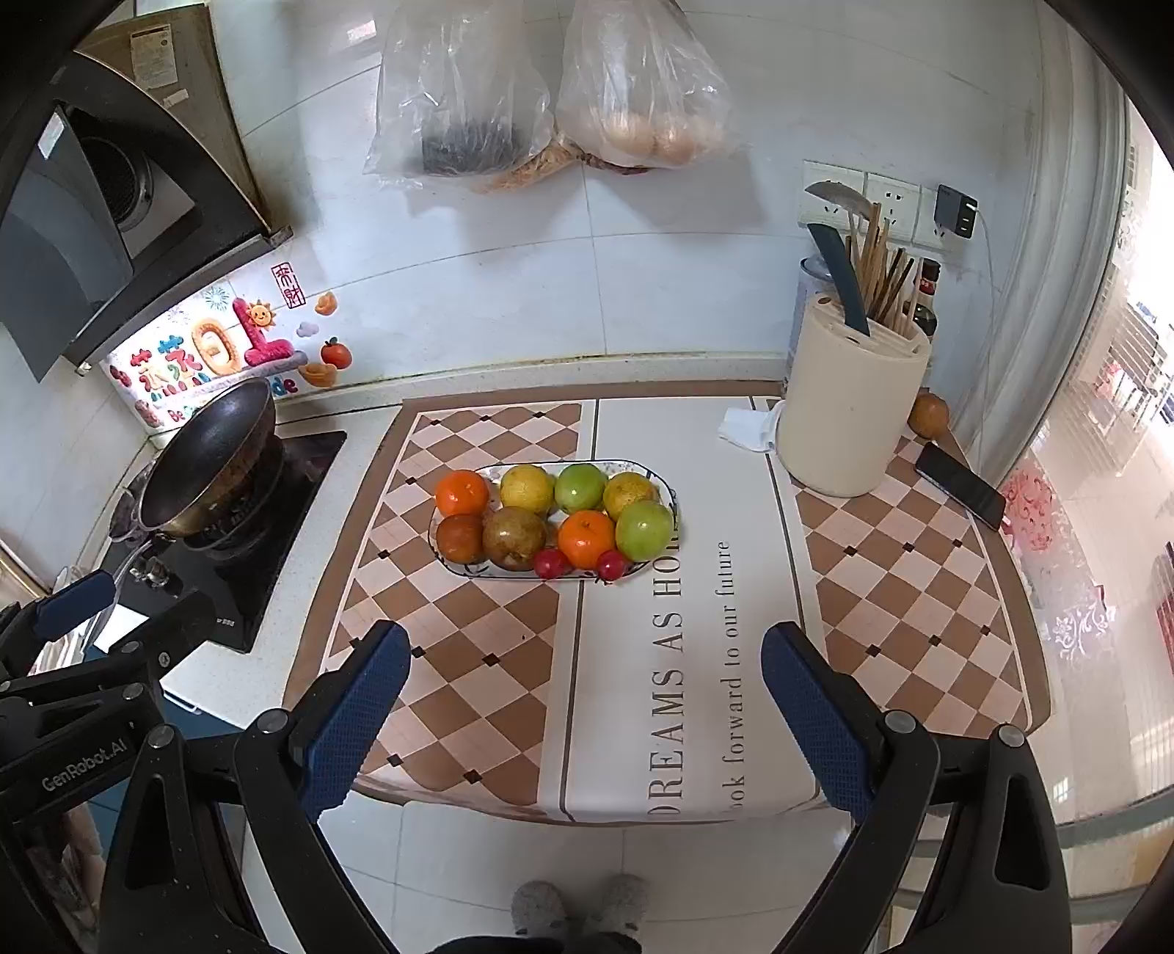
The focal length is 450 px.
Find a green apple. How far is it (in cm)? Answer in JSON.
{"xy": [646, 521], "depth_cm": 41.2}
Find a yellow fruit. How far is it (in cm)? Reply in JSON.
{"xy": [625, 488], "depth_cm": 45.7}
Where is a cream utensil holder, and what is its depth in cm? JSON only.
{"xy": [853, 385], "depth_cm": 37.9}
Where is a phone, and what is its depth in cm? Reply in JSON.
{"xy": [955, 478], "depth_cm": 46.4}
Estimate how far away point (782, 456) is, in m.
0.517
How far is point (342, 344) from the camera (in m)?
0.633
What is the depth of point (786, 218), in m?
0.442
